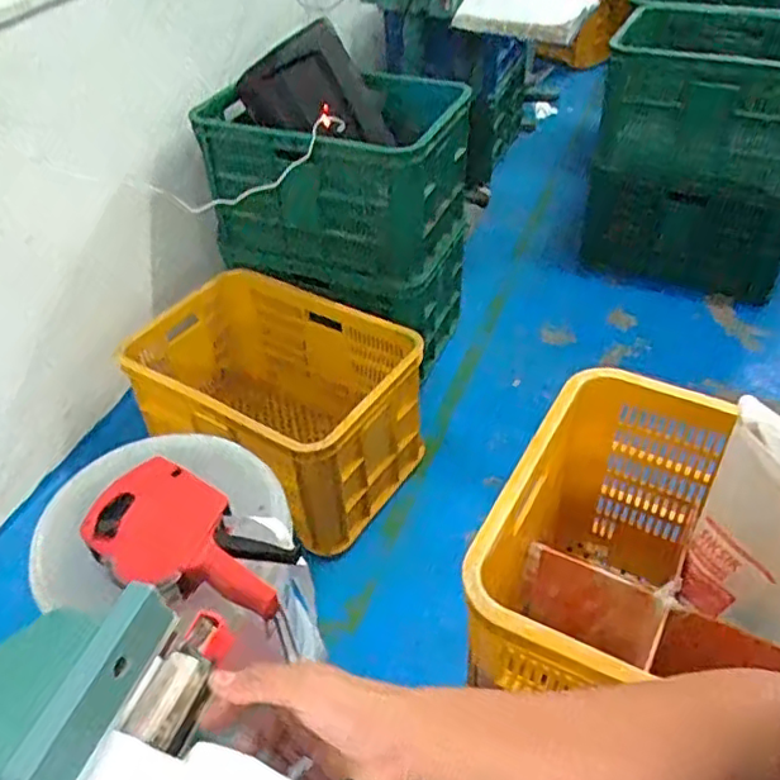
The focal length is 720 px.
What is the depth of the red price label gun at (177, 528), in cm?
69.8
